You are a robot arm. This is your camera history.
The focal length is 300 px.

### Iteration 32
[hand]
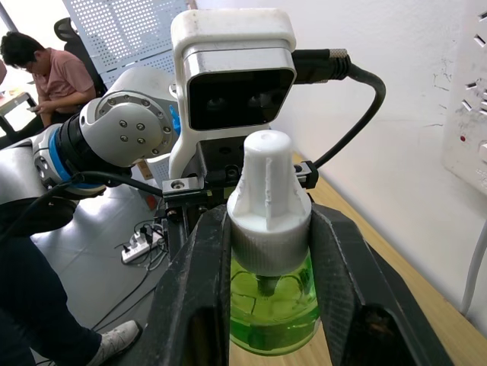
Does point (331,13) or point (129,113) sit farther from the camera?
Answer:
point (331,13)
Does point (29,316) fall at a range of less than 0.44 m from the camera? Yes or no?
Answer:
No.

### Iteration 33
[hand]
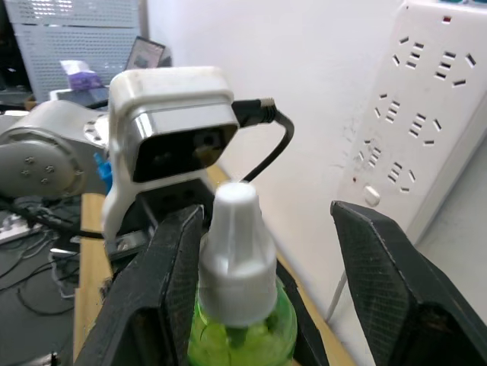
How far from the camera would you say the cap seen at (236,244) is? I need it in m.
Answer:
0.089
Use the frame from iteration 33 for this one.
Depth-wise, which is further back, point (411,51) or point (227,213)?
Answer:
point (411,51)
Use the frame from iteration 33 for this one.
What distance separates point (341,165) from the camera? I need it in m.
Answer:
0.337
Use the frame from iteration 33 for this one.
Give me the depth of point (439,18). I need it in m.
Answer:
0.186
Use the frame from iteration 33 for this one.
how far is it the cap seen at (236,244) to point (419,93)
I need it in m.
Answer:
0.189
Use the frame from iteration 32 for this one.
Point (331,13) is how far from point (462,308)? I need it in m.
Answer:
0.383
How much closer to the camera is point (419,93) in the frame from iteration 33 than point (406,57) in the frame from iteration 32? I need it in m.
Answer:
0.079
